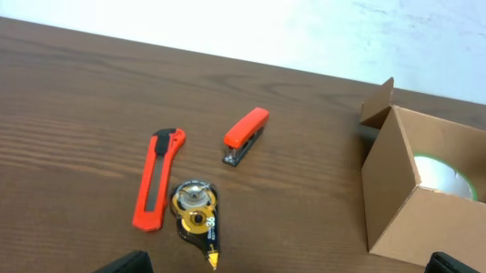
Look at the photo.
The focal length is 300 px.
Hit the red cutter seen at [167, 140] sideways toward the nearest side edge of the frame. Which way is that, left or right? -> left
Cutting the print down the middle and keeping only the right piece, would you still have most of the red cutter? -> no
